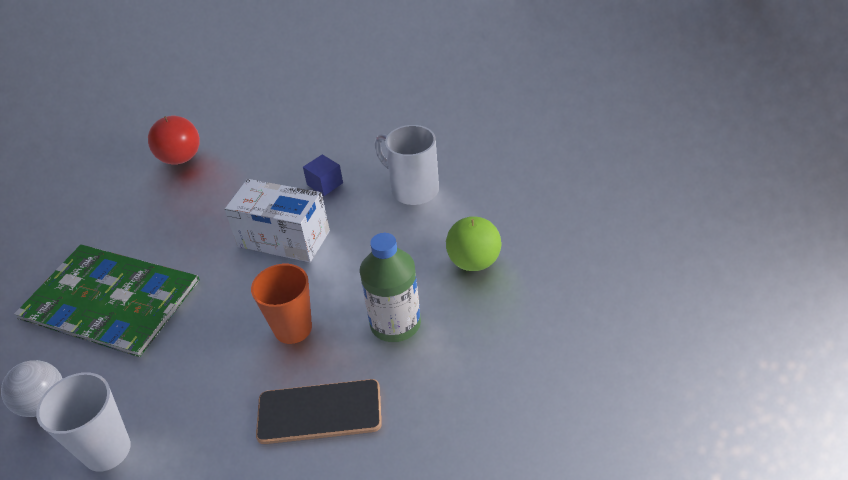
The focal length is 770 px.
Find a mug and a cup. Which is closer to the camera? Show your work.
Mug: pixel (413, 169), depth ≈ 110.6 cm
Cup: pixel (281, 290), depth ≈ 98.7 cm
Compare the depths: 98.7 < 110.6
Answer: cup
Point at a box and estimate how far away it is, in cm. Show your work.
Pixel: (278, 219)
Edge pixels: (225, 208), (329, 230)
Apparent size = √((329 - 225)² + (230 - 208)²) = 106 px
Physical size ≈ 14.8 cm
Depth = focal length · physical size / apparent size = 770 · 14.8 / 106 = 107.5 cm
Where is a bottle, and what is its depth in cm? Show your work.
Pixel: (390, 290)
Edge pixels: (363, 290), (416, 284)
Apparent size = √((416 - 363)² + (290 - 284)²) = 53 px
Physical size ≈ 6.4 cm
Depth = focal length · physical size / apparent size = 770 · 6.4 / 53 = 93.0 cm
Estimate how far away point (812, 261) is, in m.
1.021
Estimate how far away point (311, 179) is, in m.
1.182
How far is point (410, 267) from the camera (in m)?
0.916
